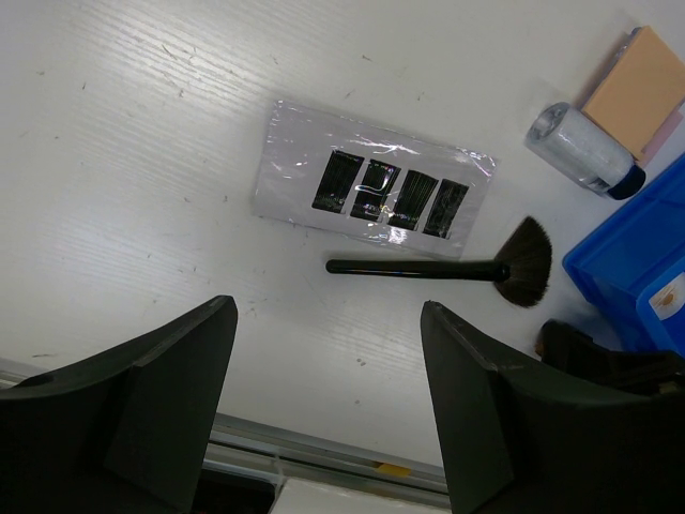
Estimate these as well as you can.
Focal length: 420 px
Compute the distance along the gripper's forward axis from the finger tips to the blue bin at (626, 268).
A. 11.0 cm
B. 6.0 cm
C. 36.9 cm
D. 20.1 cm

A

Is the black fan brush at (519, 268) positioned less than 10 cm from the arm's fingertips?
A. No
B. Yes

A

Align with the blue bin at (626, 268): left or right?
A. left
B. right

B

